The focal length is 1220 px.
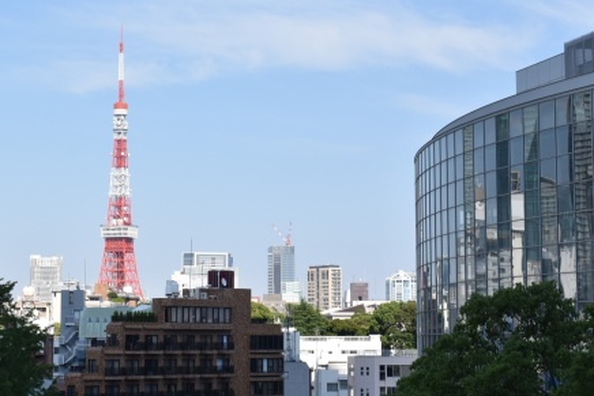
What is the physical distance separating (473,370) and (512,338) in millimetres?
1856

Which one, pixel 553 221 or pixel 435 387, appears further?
pixel 553 221

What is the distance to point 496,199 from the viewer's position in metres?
68.5

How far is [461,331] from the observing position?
42053 mm

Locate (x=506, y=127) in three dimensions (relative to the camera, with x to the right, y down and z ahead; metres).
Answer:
(11.67, -3.96, 68.25)

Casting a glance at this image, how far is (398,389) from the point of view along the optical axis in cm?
4542

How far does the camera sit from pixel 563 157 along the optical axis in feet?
210

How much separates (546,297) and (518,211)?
2564 centimetres

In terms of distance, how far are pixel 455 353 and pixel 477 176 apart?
1182 inches

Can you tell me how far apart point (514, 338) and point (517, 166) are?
28494mm

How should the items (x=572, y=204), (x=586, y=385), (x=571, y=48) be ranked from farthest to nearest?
1. (x=571, y=48)
2. (x=572, y=204)
3. (x=586, y=385)

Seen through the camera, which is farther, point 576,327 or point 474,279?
point 474,279

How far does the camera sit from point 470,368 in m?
40.8

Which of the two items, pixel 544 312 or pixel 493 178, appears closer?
pixel 544 312

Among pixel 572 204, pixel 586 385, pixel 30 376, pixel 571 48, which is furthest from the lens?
pixel 571 48

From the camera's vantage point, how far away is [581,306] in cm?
6262

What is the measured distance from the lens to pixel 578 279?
62804 mm

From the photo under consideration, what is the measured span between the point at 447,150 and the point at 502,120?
22.0ft

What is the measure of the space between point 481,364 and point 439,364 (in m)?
1.54

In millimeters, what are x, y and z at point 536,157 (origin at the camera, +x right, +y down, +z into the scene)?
(12856, -2205, 65829)

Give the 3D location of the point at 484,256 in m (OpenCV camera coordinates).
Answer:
(10.67, 3.33, 69.76)

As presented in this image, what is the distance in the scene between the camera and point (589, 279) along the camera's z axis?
62.2 m

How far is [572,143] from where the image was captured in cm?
6352
